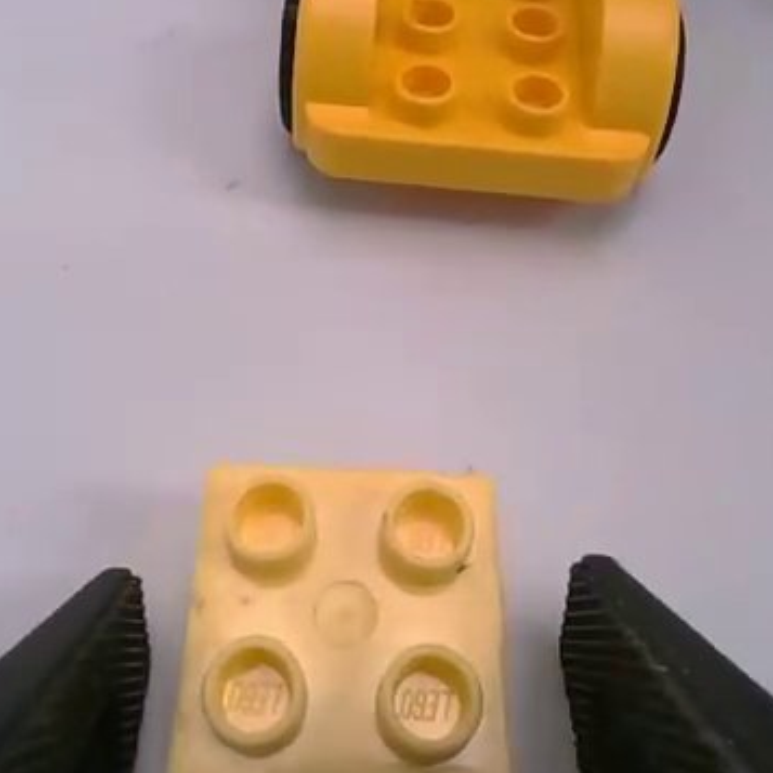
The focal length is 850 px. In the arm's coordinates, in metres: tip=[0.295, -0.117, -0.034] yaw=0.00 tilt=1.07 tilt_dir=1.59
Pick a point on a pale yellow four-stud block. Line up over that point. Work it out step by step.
Pale yellow four-stud block: pixel (347, 609)
Going straight down, the gripper lands at: (356, 611)
Gap right in the picture ≈ 0.000 m
Gap up in the picture ≈ -0.003 m
Picture right, in the arm's axes = (cos(yaw), sin(yaw)) = (cos(0.00), sin(0.00)) = (1.000, 0.000)
Picture up, in the arm's axes = (-sin(yaw), cos(yaw)) = (0.000, 1.000)
Move = gap right × picture right + gap up × picture up = 0.000 × (1.000, 0.000) + (-0.003) × (0.000, 1.000) = (0.000, -0.003) m
New position = tip + move = (0.295, -0.117) + (0.000, -0.003) = (0.295, -0.120) m
Length of the move = √(0.000² + (-0.003)²) = 0.003 m
Lined up already (within 0.02 m)? 0.003 < 0.02, so yes
